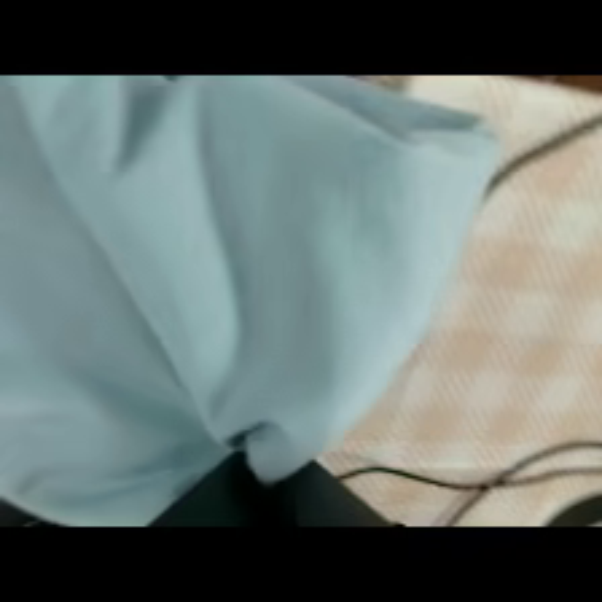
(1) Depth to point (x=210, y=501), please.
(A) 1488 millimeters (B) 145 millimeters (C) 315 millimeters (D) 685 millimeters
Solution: (B) 145 millimeters
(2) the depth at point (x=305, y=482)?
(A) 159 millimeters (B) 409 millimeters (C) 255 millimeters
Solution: (A) 159 millimeters
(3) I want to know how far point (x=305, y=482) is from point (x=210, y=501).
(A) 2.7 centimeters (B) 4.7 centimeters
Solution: (A) 2.7 centimeters
